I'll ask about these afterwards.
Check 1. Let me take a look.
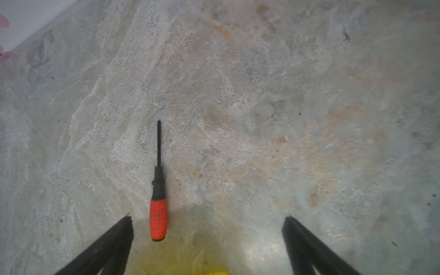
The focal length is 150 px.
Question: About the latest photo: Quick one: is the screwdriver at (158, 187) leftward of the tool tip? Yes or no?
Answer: Yes

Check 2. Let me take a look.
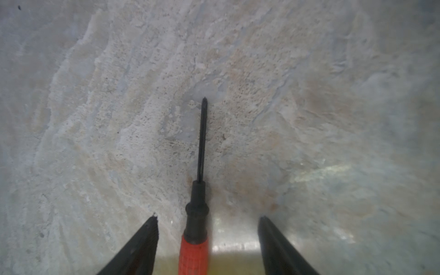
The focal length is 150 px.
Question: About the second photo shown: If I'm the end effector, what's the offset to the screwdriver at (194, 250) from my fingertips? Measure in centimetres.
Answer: Roughly 0.9 cm left, 1.8 cm down and 0.4 cm back.

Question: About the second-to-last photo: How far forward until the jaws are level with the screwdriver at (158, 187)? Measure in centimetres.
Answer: I'd say 7.1 cm.

